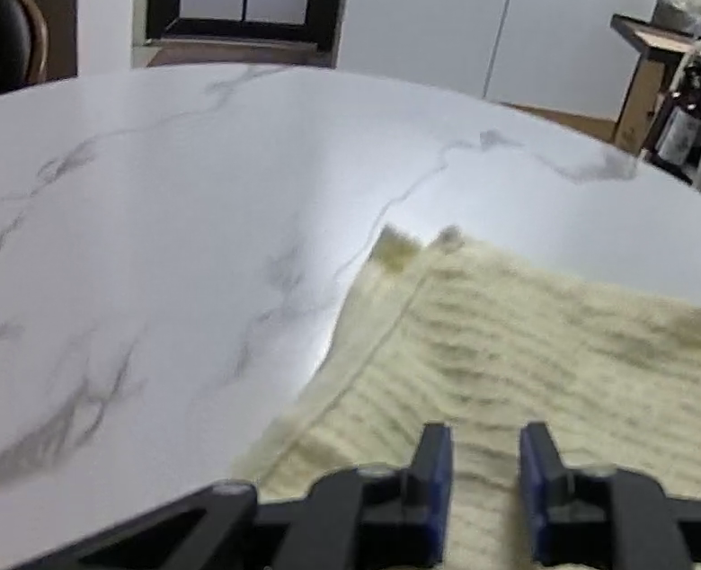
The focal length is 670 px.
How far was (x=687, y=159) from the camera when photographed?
1.182 m

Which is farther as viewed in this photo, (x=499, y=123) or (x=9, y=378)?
(x=499, y=123)

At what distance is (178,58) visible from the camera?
7.538 feet

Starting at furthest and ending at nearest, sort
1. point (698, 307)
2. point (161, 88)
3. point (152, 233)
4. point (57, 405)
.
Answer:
1. point (161, 88)
2. point (152, 233)
3. point (698, 307)
4. point (57, 405)

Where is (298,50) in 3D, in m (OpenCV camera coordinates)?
(-0.220, -0.887, 2.426)

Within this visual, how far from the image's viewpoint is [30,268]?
23.4 cm

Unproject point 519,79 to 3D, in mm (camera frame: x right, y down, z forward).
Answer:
(528, -667, 2018)

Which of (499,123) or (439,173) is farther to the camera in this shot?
(499,123)

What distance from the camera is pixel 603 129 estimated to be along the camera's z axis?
6.956 feet

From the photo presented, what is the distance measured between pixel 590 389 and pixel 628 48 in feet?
6.805

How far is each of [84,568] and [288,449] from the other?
0.311ft

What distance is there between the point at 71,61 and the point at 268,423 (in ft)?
2.289

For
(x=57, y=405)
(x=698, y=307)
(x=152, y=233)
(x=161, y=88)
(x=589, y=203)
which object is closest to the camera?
(x=57, y=405)

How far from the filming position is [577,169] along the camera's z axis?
0.353 metres

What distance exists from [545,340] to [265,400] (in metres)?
0.091

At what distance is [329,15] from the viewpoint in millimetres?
2373

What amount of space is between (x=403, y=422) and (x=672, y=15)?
7.371 ft

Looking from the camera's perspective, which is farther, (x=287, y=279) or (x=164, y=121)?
(x=164, y=121)

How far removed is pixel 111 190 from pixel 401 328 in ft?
0.506

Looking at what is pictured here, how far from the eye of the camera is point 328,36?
2406 millimetres

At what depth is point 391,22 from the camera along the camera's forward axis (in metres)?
1.908

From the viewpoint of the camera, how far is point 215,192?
0.288 metres

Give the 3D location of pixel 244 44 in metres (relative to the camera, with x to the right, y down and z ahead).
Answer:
(-0.438, -0.917, 2.431)
